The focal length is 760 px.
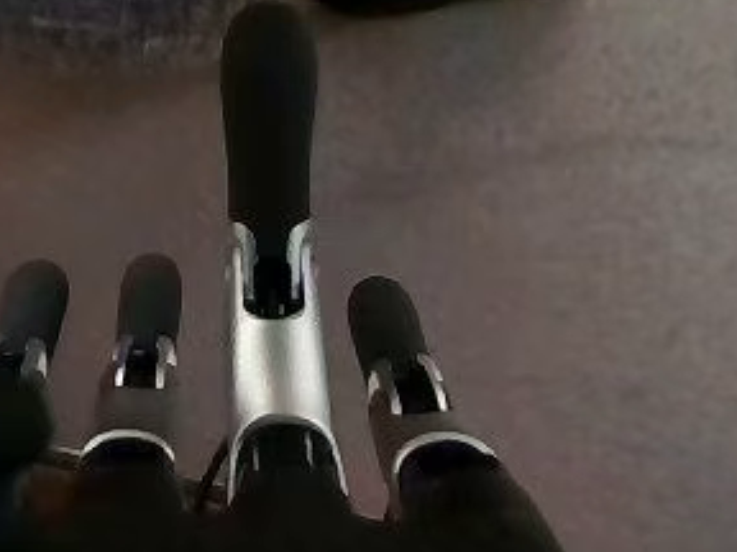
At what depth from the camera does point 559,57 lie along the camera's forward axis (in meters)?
0.552

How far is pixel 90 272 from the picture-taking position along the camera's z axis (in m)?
0.635

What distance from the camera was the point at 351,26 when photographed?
22.01 inches

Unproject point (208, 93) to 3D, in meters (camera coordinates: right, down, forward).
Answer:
(-0.123, -0.144, 0.583)

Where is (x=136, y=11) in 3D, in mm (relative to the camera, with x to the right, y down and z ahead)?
(-76, -89, 241)

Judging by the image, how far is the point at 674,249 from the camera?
0.583m

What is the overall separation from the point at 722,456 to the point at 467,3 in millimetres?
360

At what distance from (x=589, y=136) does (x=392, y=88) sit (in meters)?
0.134

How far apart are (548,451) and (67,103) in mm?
460

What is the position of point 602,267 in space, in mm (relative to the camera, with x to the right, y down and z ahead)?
(156, -9, 591)

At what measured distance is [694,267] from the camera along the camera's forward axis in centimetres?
58.6

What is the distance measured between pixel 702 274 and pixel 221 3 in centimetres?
42.6

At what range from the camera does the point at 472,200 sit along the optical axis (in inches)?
23.03

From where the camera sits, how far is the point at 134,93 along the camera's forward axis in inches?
23.11

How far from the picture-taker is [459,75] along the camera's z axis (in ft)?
1.840

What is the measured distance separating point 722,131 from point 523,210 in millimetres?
129

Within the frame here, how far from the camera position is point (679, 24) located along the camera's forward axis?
538mm
